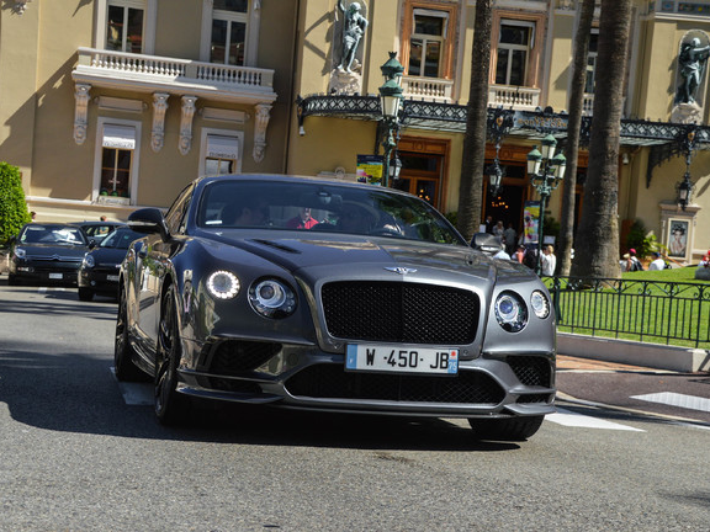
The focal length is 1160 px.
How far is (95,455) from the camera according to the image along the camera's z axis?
18.3ft

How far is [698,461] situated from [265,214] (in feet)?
10.2

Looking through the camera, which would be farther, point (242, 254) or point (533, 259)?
point (533, 259)

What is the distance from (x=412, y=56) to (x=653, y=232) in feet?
32.9

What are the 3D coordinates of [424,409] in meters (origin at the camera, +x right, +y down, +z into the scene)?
(0.37, 0.76, 6.08)

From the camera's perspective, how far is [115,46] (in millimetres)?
38092

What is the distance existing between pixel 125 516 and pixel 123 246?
759 inches

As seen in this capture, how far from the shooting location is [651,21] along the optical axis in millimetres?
38574

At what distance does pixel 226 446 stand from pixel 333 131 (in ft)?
106

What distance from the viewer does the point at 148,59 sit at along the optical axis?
3757 cm

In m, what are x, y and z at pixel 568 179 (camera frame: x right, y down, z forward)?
(5.39, -2.19, 29.13)

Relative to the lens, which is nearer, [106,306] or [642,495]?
[642,495]

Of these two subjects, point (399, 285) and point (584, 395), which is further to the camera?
point (584, 395)

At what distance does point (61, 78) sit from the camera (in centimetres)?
3771

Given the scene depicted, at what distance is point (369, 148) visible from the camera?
124 ft

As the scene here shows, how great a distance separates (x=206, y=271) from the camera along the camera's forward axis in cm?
611

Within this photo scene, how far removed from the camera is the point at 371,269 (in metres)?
6.07

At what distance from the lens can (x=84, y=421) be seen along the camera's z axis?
665 centimetres

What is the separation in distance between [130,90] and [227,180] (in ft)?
103

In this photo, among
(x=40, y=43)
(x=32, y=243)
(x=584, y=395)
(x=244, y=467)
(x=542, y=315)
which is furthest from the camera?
(x=40, y=43)

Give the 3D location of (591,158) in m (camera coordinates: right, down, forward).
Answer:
(4.46, -2.04, 21.85)

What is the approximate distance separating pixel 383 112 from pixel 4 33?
21.2 m

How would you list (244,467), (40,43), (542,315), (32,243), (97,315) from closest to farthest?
(244,467), (542,315), (97,315), (32,243), (40,43)
